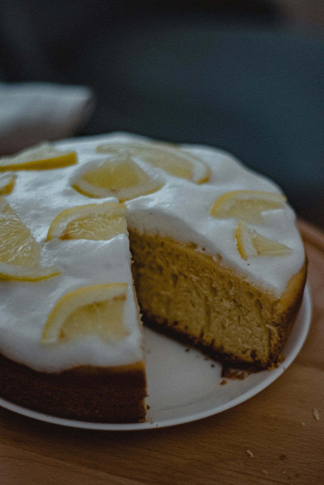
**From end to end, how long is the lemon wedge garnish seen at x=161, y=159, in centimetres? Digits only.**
6.3

